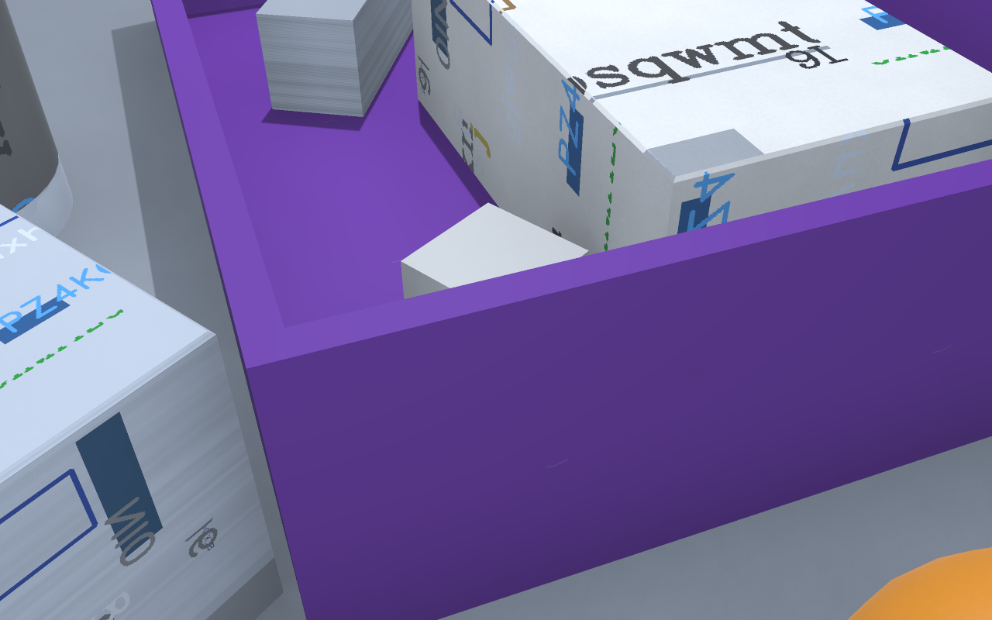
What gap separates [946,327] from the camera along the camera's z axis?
7.35 inches

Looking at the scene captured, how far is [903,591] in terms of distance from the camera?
0.432 feet

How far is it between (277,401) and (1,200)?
165 mm

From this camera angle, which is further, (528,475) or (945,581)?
(528,475)

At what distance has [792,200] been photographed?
202mm

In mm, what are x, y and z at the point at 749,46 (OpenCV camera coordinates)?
(60, -62, 228)

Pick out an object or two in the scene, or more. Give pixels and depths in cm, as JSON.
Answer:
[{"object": "block", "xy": [330, 51], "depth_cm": 31.4}]

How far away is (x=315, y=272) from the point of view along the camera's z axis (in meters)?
0.264

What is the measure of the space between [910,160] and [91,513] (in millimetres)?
174

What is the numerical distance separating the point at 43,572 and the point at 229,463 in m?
0.033

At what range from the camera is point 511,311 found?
0.143m

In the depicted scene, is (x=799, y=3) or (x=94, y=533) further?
(x=799, y=3)

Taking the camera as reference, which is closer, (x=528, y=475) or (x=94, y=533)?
(x=94, y=533)

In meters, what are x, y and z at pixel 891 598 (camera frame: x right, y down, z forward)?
(0.054, 0.039, 0.132)

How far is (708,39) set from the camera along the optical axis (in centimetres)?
23.1

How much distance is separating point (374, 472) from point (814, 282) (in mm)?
80

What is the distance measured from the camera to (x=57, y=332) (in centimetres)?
14.6

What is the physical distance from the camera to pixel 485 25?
0.843 ft
